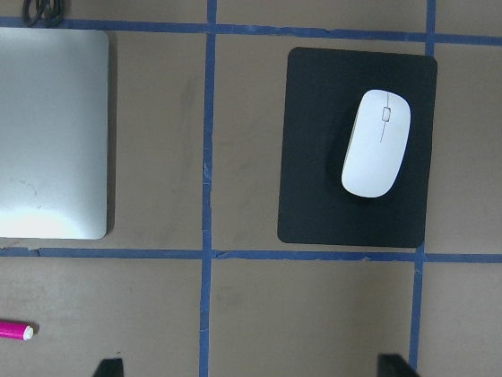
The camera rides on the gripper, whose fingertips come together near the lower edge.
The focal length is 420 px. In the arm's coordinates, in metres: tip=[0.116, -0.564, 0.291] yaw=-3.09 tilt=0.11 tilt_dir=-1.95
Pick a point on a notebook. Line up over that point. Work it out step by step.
Notebook: at (19, 94)
Where the gripper would land: (216, 266)
Offset right in the image ≈ -0.200 m
Offset up in the image ≈ 0.186 m
Image right, in the arm's axes = (cos(yaw), sin(yaw)) = (cos(-3.09), sin(-3.09)) = (-0.999, -0.052)
Image up, in the arm's axes = (-sin(yaw), cos(yaw)) = (0.052, -0.999)
Move = offset right × image right + offset up × image up = -0.200 × (-0.999, -0.052) + 0.186 × (0.052, -0.999) = (0.209, -0.175) m
New position = tip + move = (0.116, -0.564) + (0.209, -0.175) = (0.325, -0.739) m
Length of the move = √(0.209² + (-0.175)²) = 0.273 m
Lined up before moving (within 0.02 m)? 0.273 ≥ 0.02, so no
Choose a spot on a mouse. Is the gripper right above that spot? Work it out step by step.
Mouse: at (381, 127)
Where the gripper would land: (216, 266)
Offset right in the image ≈ 0.174 m
Offset up in the image ≈ 0.142 m
Image right, in the arm's axes = (cos(yaw), sin(yaw)) = (cos(-3.09), sin(-3.09)) = (-0.999, -0.052)
Image up, in the arm's axes = (-sin(yaw), cos(yaw)) = (0.052, -0.999)
Move = offset right × image right + offset up × image up = 0.174 × (-0.999, -0.052) + 0.142 × (0.052, -0.999) = (-0.166, -0.151) m
New position = tip + move = (0.116, -0.564) + (-0.166, -0.151) = (-0.050, -0.715) m
Length of the move = √((-0.166)² + (-0.151)²) = 0.224 m
Lined up (within 0.02 m)? 0.224 ≥ 0.02, so no
